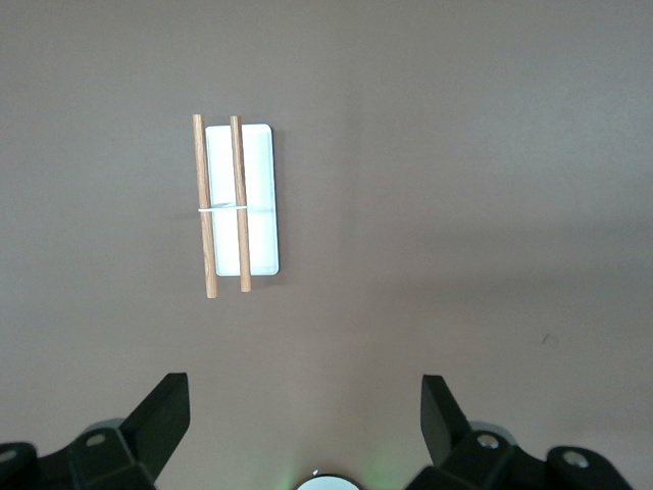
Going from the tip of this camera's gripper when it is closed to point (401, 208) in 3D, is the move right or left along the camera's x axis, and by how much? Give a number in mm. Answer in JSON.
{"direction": "right", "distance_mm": 126}

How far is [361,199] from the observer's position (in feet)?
2.096

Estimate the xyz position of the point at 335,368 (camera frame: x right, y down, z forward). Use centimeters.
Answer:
(1.0, 20.6, 68.7)

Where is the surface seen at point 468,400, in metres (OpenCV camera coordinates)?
(0.244, 0.265, 0.688)

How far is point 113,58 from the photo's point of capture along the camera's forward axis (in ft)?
2.023

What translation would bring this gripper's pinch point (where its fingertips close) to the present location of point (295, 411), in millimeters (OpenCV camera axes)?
(-51, 227, 538)

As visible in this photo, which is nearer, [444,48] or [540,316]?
[444,48]

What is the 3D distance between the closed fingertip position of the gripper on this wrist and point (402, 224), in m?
0.506

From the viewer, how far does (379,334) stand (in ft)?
2.212

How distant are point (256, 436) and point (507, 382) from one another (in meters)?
0.455

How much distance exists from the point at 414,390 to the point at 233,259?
1.262ft

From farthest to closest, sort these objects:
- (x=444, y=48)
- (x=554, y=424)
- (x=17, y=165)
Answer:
(x=554, y=424), (x=17, y=165), (x=444, y=48)

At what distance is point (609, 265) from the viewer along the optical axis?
0.642 m

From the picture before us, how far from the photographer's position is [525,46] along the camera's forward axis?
0.594 meters

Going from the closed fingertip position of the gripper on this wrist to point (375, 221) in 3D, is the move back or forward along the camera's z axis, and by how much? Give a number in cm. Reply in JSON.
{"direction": "forward", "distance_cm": 47.9}

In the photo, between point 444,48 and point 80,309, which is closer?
point 444,48

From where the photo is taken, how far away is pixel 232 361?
0.691m

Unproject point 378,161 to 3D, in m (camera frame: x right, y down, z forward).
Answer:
(0.077, -0.139, 0.628)

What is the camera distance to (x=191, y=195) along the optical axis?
647 millimetres

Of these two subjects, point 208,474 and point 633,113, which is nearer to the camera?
point 633,113

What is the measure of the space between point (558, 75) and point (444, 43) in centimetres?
18.2

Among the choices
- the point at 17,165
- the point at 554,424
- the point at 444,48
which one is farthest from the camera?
the point at 554,424

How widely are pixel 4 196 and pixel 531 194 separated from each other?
0.867 m

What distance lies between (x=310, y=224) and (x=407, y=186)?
0.549 ft

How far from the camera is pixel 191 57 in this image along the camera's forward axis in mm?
613

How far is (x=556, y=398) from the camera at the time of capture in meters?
0.682

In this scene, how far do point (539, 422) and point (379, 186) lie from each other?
501 millimetres
